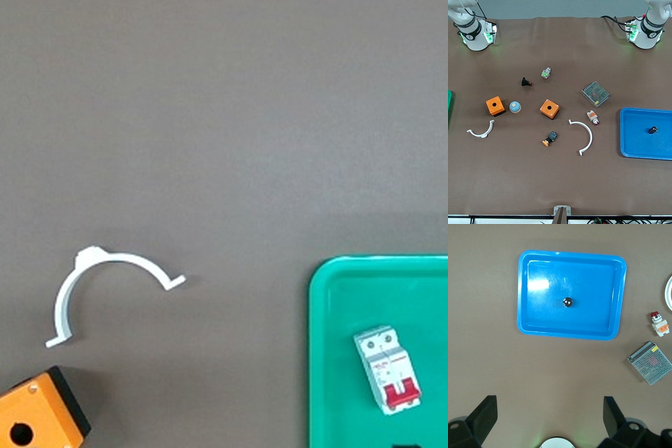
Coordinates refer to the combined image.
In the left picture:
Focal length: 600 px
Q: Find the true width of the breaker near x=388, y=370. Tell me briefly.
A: I'd estimate 0.041m.
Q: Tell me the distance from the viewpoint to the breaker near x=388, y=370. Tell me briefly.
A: It's roughly 0.540m from the lens.
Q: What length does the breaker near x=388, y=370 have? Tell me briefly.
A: I'd say 0.079m.
